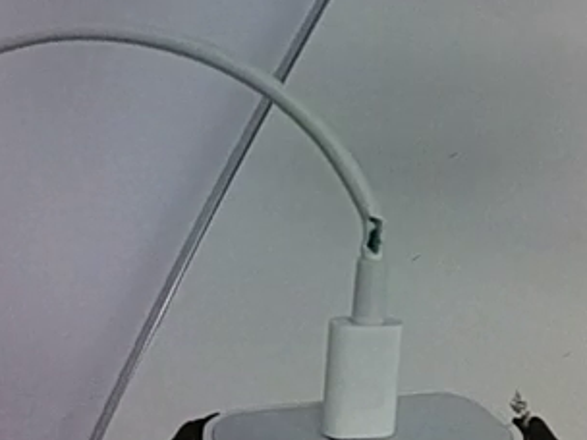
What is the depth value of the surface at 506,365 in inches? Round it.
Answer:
14
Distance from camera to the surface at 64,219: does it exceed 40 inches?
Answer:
No
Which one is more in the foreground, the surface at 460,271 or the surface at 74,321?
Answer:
surface at 460,271
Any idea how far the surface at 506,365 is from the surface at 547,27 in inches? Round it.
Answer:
10
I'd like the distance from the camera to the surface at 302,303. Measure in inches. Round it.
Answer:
17
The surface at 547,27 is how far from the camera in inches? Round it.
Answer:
18
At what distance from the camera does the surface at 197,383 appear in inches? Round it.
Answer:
18
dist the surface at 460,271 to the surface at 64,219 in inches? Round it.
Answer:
11
